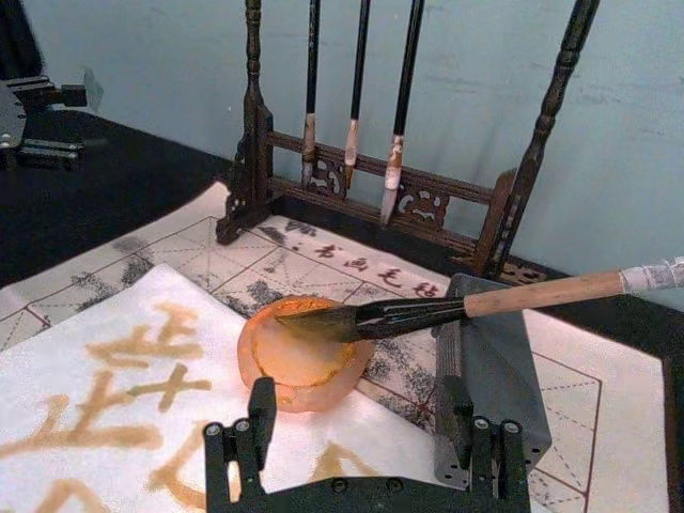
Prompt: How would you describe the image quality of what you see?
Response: The image is somewhat grainy and soft, but the main objects are still clear enough to make out.

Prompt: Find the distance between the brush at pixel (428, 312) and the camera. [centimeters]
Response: About 26.1 centimetres

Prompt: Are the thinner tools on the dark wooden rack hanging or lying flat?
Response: They are hanging upright from the rack with their tips pointing down.

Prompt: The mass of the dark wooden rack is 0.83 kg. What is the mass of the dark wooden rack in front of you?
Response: 0.83 kg

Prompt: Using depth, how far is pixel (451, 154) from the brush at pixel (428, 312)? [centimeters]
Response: About 24.6 centimetres

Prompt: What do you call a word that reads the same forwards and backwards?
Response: A word that reads the same in both directions is called a palindrome.

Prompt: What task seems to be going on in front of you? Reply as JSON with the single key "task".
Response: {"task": "calligraphy"}

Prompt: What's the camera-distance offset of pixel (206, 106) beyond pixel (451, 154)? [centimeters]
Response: About 16.2 centimetres

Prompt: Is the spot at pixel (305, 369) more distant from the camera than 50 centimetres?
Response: No

